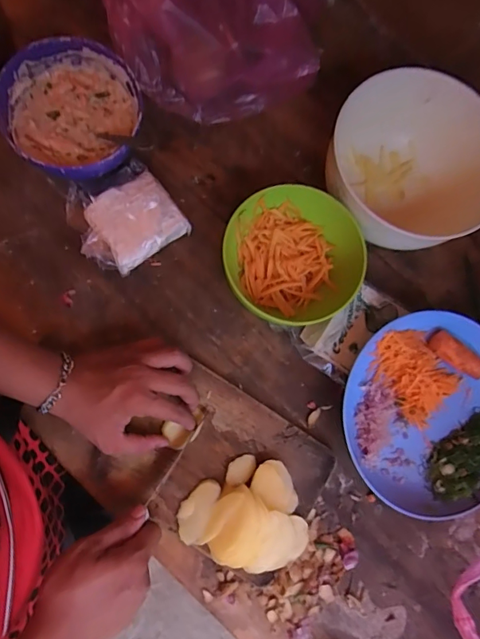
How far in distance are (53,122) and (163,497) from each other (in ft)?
1.415

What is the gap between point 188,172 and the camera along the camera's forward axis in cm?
56.6

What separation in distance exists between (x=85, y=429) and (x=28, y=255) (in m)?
0.221

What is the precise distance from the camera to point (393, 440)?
50.9cm

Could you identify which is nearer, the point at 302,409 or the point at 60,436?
the point at 60,436

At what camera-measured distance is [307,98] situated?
58.2 centimetres

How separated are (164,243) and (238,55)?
0.692 feet

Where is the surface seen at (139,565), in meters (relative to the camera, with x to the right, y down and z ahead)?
(-0.090, 0.221, 0.383)

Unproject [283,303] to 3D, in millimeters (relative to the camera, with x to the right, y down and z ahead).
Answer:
(49, -17, 524)

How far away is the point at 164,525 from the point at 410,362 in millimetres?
320

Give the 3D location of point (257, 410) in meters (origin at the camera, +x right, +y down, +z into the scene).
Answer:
(0.019, 0.104, 0.500)

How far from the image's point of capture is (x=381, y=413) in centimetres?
49.7

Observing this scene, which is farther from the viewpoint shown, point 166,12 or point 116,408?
point 166,12

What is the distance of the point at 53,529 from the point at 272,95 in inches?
21.93

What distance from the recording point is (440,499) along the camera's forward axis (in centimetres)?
50.1

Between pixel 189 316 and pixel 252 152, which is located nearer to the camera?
pixel 189 316

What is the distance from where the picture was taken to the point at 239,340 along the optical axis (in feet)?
1.734

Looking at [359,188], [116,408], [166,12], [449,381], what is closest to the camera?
[116,408]

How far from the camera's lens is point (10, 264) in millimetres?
505

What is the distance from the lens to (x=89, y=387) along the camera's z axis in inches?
16.66

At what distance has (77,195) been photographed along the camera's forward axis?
49.9 centimetres

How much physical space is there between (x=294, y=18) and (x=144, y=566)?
22.30 inches

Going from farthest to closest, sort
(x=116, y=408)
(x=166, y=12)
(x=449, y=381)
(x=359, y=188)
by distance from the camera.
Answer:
(x=359, y=188) → (x=449, y=381) → (x=166, y=12) → (x=116, y=408)
